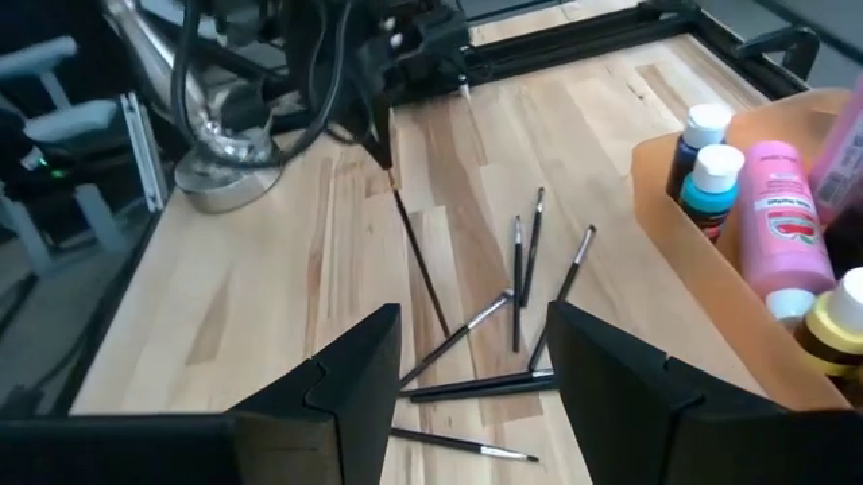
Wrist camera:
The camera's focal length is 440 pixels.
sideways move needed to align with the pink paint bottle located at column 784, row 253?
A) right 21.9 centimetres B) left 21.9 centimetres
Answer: A)
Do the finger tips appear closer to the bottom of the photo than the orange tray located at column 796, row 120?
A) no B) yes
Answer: B)
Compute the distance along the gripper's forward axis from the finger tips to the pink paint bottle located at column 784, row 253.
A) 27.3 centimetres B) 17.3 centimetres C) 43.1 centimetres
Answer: B)
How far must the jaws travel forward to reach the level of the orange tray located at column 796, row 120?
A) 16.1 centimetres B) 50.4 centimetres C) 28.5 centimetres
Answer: C)
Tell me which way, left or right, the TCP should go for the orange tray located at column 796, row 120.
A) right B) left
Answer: A)
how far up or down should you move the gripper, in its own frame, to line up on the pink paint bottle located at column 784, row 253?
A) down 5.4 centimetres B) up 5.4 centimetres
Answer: A)
